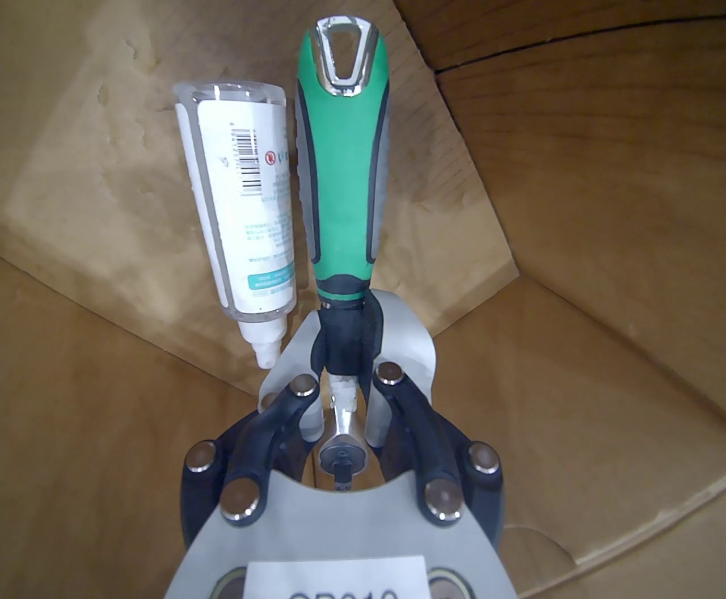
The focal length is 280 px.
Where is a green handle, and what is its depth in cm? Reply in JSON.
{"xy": [341, 115], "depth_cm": 7.7}
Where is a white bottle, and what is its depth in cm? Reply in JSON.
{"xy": [233, 130], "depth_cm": 9.7}
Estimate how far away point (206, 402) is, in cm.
19.4
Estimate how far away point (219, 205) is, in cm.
11.1
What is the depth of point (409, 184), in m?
0.152
